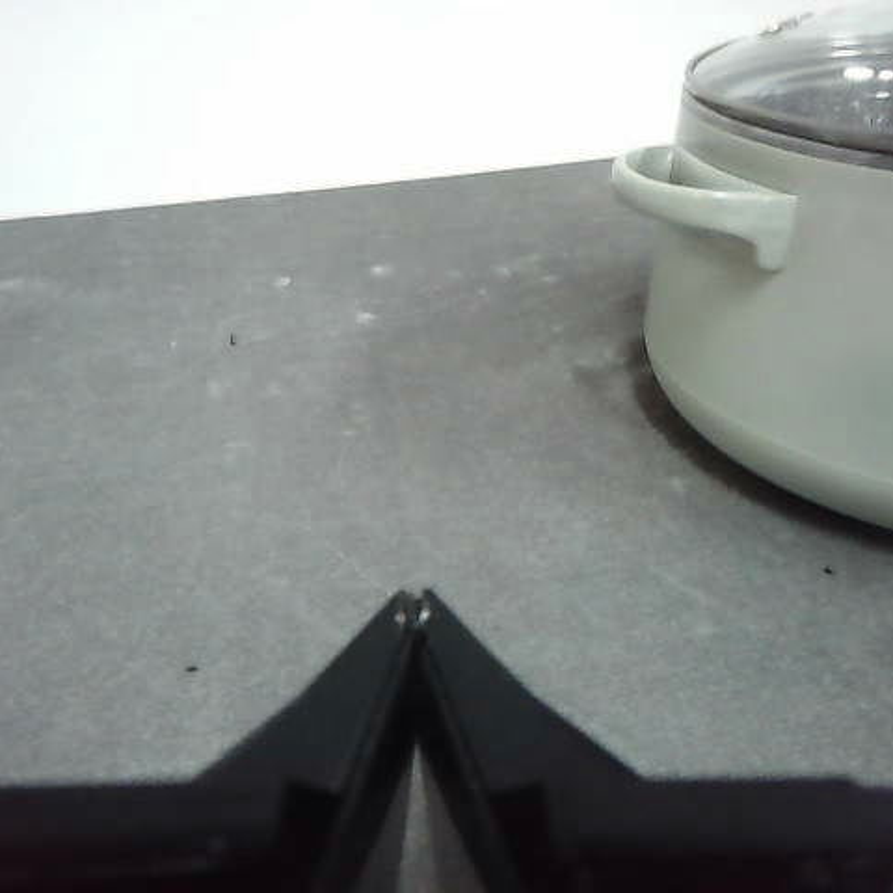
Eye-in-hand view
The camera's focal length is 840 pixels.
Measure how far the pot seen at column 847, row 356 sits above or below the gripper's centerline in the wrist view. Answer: 0.5 centimeters up
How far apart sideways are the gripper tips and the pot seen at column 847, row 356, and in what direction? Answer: 13.5 centimeters right
